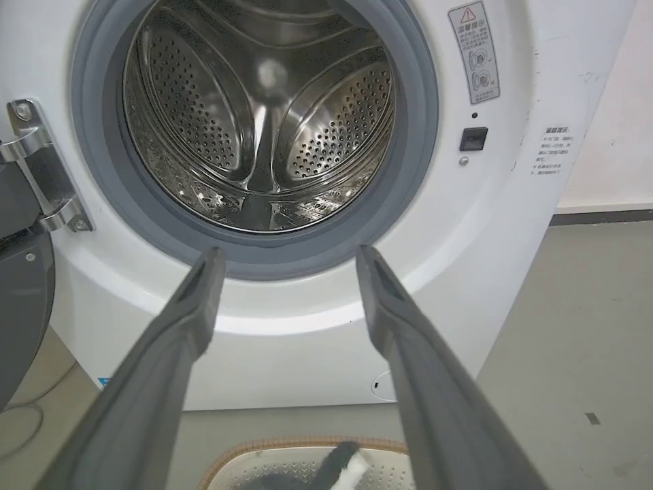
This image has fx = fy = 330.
### farther from camera: the surface at column 47, row 35 than the surface at column 145, row 299? Return a boolean.
false

### From the camera's point of view, is the surface at column 441, row 268 more than 20cm away? Return a boolean.
true

### How much farther than the surface at column 530, row 86 is the surface at column 254, row 86 from the camera? Roughly is fine. Reply in plain English.
The depth offset of the surface at column 254, row 86 relative to the surface at column 530, row 86 is 34cm.

### How far from the camera would you say the surface at column 41, row 37 is? Roughly is fine. Reply in plain English.
From the viewpoint of this photo, the surface at column 41, row 37 is 24cm away.

### What is the depth value of the surface at column 339, row 55? Roughly is fine. Reply in plain English.
From the lens, the surface at column 339, row 55 is about 61cm away.

### Could you work out the distance between the surface at column 254, row 86 and the surface at column 47, row 35? Roughly is fine. Reply in plain English.
The direct distance between the surface at column 254, row 86 and the surface at column 47, row 35 works out to 42cm.

